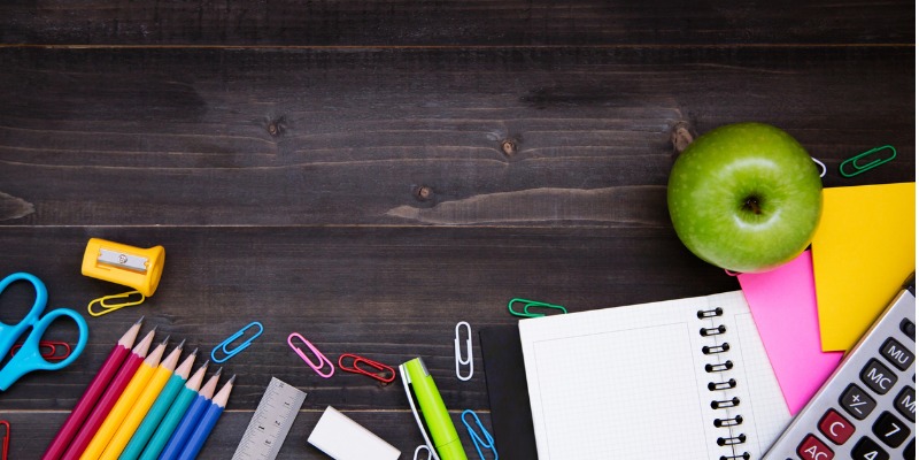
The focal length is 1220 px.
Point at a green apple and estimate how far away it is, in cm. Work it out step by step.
Position in the image: (744, 197)
Edges: (667, 185), (820, 209)
Span in the image = sqrt((820 - 667)^2 + (209 - 185)^2) = 155 px
Real span: about 6.8 cm
Distance = focal length * real span / span in the image = 1220 * 6.8 / 155 = 53.5 cm
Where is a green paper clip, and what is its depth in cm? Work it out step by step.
Position in the image: (531, 305)
Edges: (508, 307), (566, 311)
Span in the image = sqrt((566 - 508)^2 + (311 - 307)^2) = 58 px
Real span: about 2.8 cm
Distance = focal length * real span / span in the image = 1220 * 2.8 / 58 = 58.9 cm
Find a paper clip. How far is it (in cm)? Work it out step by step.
Position in the image: (460, 353)
Edges: (462, 321), (464, 381)
Span in the image = sqrt((464 - 462)^2 + (381 - 321)^2) = 60 px
Real span: about 2.8 cm
Distance = focal length * real span / span in the image = 1220 * 2.8 / 60 = 56.9 cm
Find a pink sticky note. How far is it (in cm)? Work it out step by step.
Position in the image: (790, 328)
Edges: (777, 268), (806, 403)
Span in the image = sqrt((806 - 777)^2 + (403 - 268)^2) = 138 px
Real span: about 6.4 cm
Distance = focal length * real span / span in the image = 1220 * 6.4 / 138 = 56.6 cm
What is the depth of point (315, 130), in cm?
58.2
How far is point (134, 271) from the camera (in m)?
0.565
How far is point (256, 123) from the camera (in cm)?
58.3
